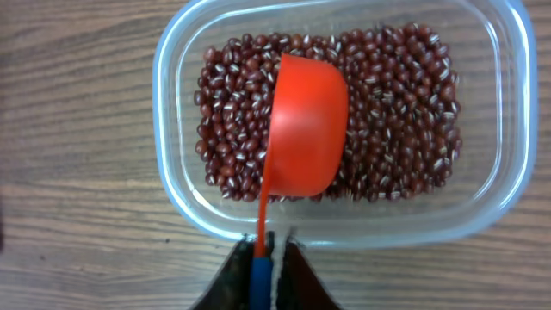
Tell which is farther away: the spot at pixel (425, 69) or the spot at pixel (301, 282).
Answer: The spot at pixel (425, 69)
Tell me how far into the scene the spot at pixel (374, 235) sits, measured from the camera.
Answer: 18.8 cm
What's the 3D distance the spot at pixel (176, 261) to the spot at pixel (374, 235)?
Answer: 14.4 cm
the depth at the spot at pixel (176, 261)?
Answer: 20.8 cm
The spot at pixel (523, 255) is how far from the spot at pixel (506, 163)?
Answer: 6.0 cm
